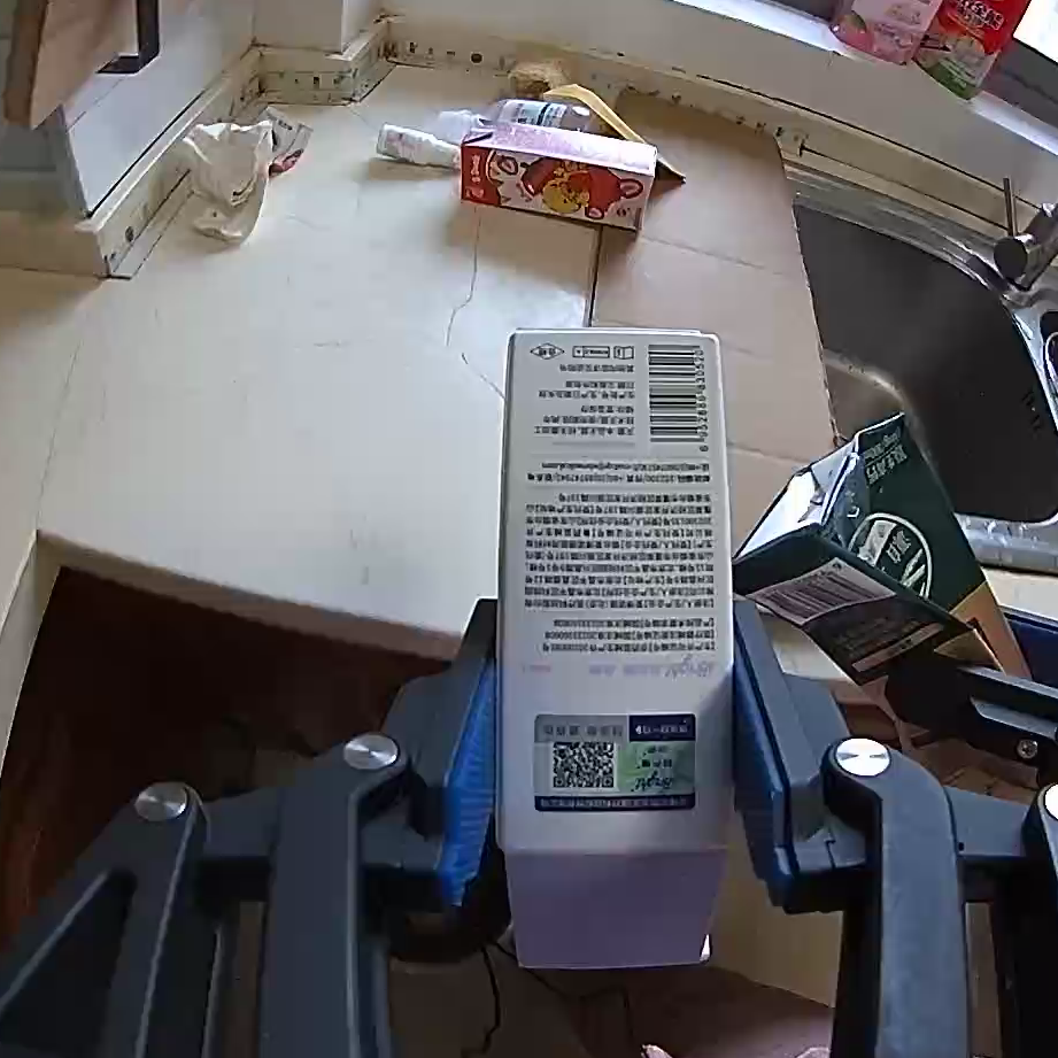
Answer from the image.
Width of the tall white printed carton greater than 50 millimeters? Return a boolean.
False
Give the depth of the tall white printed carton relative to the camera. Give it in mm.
105 millimeters
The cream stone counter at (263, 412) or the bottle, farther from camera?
The bottle
